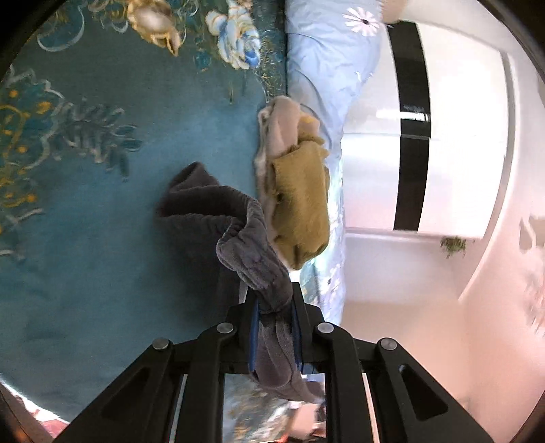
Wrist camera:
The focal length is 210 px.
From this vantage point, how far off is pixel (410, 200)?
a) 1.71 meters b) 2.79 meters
a)
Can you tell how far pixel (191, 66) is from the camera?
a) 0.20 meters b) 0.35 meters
a)
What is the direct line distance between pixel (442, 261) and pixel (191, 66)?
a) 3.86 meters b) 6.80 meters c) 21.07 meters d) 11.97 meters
a)
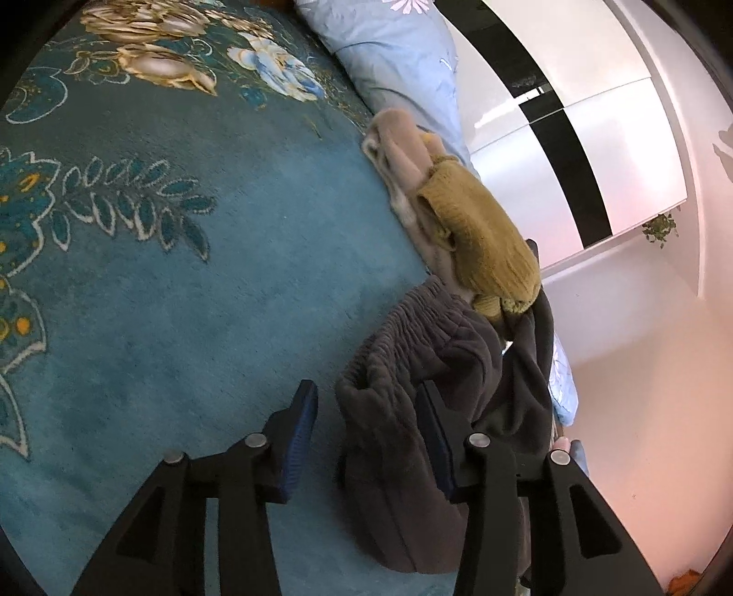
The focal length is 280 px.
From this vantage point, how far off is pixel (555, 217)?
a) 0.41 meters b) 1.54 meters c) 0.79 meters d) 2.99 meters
b)
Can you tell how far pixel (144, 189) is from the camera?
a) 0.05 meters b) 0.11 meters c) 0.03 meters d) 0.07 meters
b)
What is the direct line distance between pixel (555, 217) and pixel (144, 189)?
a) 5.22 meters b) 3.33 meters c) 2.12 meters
c)
